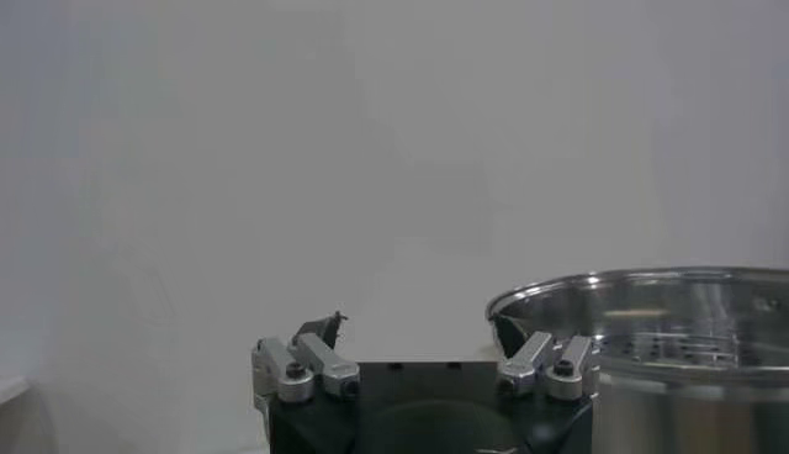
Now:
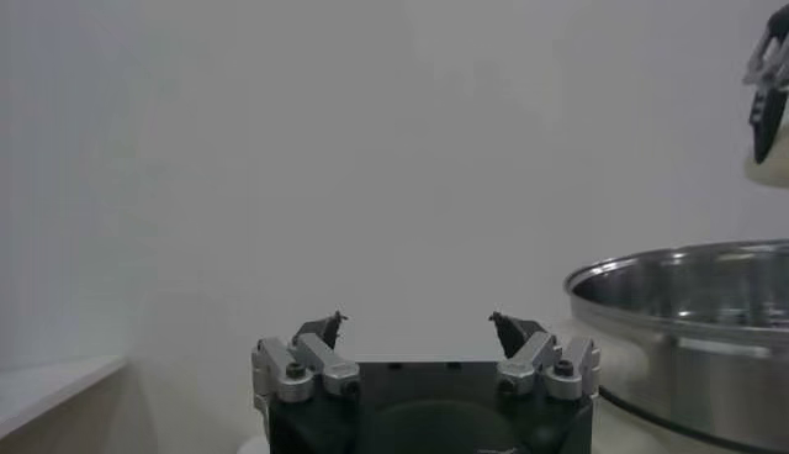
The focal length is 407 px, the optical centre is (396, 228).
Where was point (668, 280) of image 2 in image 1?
[586, 304]
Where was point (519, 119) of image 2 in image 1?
[458, 139]
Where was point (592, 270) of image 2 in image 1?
[515, 295]
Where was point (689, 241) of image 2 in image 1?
[618, 263]
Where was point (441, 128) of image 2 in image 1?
[382, 146]
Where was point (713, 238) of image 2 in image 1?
[639, 261]
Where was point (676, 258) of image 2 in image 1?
[592, 283]
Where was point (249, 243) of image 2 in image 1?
[178, 257]
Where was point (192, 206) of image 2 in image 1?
[116, 216]
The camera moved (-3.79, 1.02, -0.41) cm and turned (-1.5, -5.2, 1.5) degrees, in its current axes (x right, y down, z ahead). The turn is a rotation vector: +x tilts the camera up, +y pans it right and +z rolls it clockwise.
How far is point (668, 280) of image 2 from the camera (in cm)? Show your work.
Match in image 1: (586, 304)
Lens distortion: small
Corrected for the turn = (586, 304) rotated by (1.5, 5.2, -1.5) degrees = (634, 291)
Disparity in x = 634 - 668 = -34 px
Pixels from centre = 634 - 396 = 238 px
Depth = (focal length * move right - pixels from centre * move ahead) / disparity = (407 * (-3.79) - 238 * (-0.41)) / (-34) = (-1542.53 - (-97.58)) / (-34) = -1444.95 / (-34) = 42.5 cm
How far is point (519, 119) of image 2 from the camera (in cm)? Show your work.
Match in image 1: (458, 139)
Lens distortion: small
Corrected for the turn = (458, 139) rotated by (1.5, 5.2, -1.5) degrees = (494, 124)
Disparity in x = 494 - 519 = -25 px
Pixels from centre = 494 - 396 = 98 px
Depth = (focal length * move right - pixels from centre * move ahead) / disparity = (407 * (-3.79) - 98 * (-0.41)) / (-25) = (-1542.53 - (-40.18)) / (-25) = -1502.35 / (-25) = 60.1 cm
